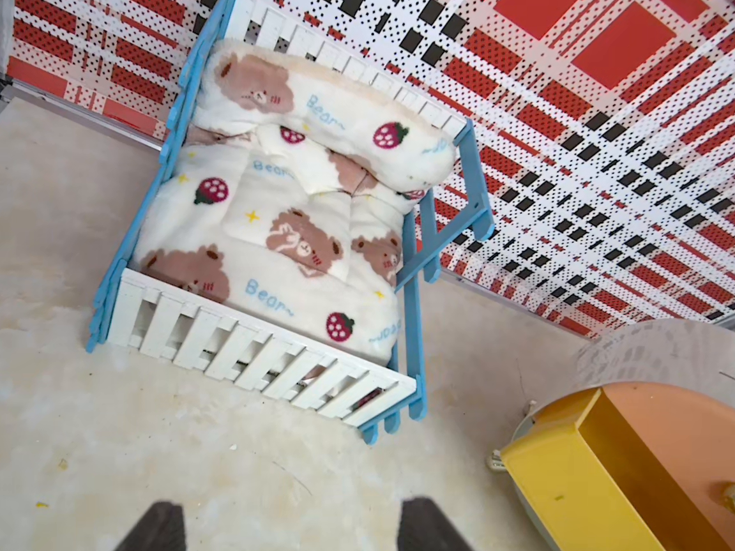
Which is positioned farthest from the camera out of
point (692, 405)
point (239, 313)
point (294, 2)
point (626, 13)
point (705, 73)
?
point (705, 73)

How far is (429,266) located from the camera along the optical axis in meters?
0.473

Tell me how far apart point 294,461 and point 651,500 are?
1.066 feet

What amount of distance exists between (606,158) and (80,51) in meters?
0.691

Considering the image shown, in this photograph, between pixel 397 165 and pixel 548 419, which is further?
pixel 397 165

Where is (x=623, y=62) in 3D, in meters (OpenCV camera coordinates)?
(0.275, -0.221, 0.544)

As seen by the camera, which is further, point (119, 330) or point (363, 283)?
point (363, 283)

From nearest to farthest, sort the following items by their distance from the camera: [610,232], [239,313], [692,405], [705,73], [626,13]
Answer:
[239,313] → [692,405] → [626,13] → [705,73] → [610,232]

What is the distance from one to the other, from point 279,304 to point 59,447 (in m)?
0.210

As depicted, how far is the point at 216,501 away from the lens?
0.349m

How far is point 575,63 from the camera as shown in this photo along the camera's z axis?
0.543 metres

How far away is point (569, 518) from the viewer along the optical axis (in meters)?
0.404

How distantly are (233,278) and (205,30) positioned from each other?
194mm

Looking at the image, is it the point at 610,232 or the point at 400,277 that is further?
the point at 610,232

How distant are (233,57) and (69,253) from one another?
240mm

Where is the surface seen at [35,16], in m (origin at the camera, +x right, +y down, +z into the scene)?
(-0.386, -0.284, 0.442)

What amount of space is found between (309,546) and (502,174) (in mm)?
516

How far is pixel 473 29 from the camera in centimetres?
50.5

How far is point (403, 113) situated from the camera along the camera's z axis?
462mm

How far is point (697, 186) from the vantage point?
68.7cm

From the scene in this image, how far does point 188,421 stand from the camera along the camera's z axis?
369 millimetres

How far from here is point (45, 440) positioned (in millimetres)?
294

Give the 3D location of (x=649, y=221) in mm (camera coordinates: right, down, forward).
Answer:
(407, -75, 734)
